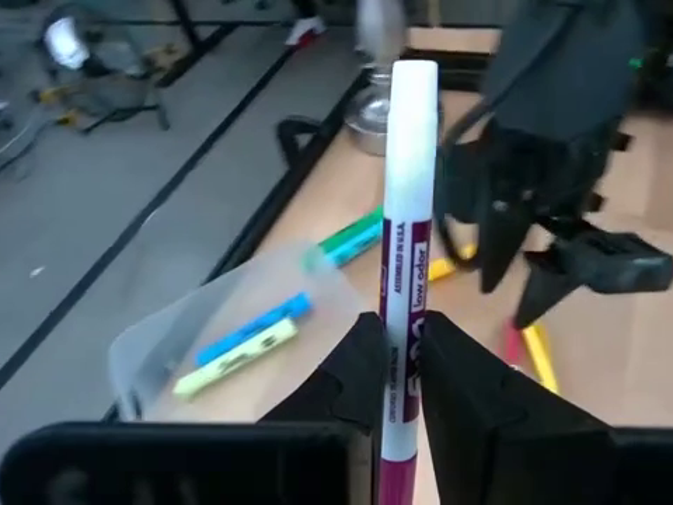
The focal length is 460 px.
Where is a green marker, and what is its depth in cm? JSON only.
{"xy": [345, 236], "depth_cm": 49.3}
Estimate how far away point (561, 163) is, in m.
0.265
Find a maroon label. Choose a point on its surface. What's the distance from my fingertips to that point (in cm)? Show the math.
Where the fingertips would meet: at (389, 336), depth ≈ 11.0 cm
Maroon label: at (419, 264), depth ≈ 9.6 cm
Ahead = object depth - fingertip depth = 9.6 - 11.0 = -1.4 cm
Right of the fingertips ≈ 0.5 cm
Down from the fingertips ≈ -1.7 cm
Distance = √(ahead² + right² + down²) = √((-1.4)² + 0.5² + (-1.7)²) = 2.3 cm
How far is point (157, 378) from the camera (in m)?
0.421
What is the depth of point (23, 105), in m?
2.904
